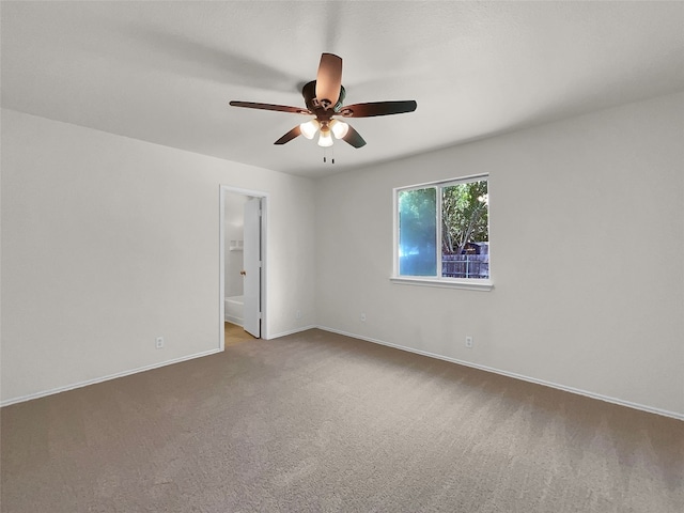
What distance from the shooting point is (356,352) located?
4086mm

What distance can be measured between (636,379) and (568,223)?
1.41 meters

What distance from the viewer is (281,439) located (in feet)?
7.17

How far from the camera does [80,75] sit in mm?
2182

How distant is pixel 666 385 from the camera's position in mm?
2463

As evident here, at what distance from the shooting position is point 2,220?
2662 mm

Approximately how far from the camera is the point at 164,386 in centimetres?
306

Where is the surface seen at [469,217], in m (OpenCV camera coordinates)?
(1.54, -0.47, 3.73)

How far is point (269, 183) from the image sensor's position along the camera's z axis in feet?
15.4

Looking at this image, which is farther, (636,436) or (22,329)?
(22,329)

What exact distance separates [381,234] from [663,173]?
284 centimetres

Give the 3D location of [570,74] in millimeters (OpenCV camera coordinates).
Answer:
(1604, -1281, 2176)

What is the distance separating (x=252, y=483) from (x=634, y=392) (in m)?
3.08

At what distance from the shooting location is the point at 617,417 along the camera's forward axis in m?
2.45

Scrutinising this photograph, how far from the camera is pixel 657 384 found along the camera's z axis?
2494 millimetres

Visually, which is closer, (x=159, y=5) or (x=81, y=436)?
(x=159, y=5)

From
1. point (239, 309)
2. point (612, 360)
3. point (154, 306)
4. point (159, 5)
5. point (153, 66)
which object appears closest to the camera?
point (159, 5)

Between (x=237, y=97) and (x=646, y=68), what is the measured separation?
294cm

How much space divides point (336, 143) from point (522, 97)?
184 centimetres

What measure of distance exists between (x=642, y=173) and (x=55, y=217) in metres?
5.21

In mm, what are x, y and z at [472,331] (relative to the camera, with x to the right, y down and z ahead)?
(1490, 857, 3521)

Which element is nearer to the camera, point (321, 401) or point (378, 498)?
point (378, 498)

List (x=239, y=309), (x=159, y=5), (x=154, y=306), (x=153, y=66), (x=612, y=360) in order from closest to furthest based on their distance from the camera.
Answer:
(x=159, y=5) → (x=153, y=66) → (x=612, y=360) → (x=154, y=306) → (x=239, y=309)
